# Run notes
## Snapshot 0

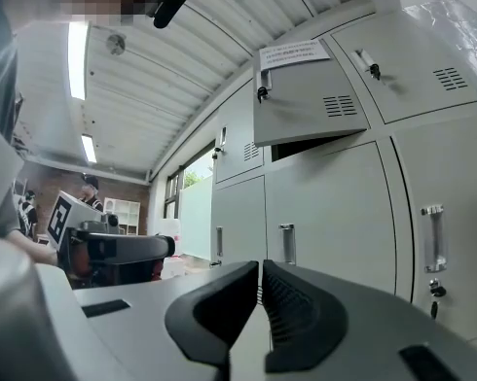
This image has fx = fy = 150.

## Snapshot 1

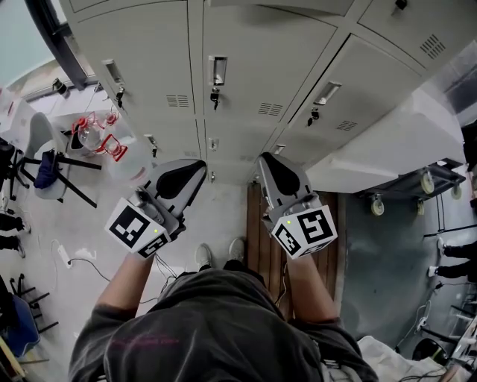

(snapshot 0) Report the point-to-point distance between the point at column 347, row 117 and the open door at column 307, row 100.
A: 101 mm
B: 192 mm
A

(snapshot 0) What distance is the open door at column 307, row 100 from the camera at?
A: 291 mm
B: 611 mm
A

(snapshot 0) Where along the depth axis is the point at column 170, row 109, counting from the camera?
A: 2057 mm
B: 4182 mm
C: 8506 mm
A

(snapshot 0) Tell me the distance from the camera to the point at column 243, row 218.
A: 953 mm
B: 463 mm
B

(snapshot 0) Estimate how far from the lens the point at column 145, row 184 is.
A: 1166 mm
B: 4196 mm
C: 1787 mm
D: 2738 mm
B

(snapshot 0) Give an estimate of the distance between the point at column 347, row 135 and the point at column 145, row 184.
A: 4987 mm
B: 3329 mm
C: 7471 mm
A

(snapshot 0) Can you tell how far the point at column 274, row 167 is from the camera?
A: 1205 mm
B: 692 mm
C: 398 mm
C

